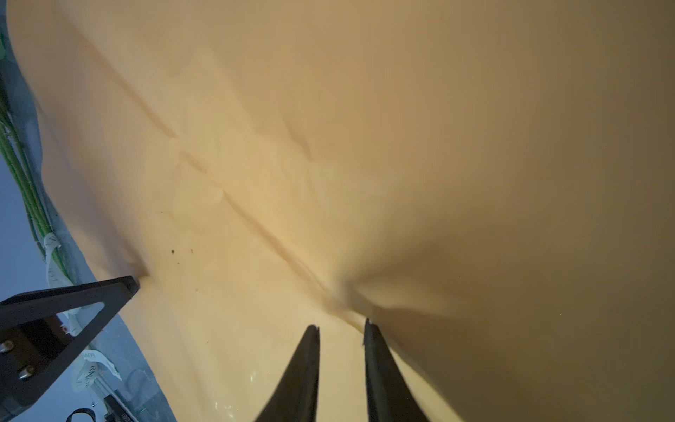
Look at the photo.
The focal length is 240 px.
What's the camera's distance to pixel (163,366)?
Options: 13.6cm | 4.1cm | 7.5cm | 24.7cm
24.7cm
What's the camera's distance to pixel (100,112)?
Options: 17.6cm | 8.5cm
17.6cm
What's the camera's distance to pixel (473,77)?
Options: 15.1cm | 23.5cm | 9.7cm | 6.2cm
6.2cm
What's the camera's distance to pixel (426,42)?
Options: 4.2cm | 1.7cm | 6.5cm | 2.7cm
6.5cm
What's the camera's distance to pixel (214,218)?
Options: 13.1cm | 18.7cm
13.1cm
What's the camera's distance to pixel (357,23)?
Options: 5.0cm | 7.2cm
7.2cm
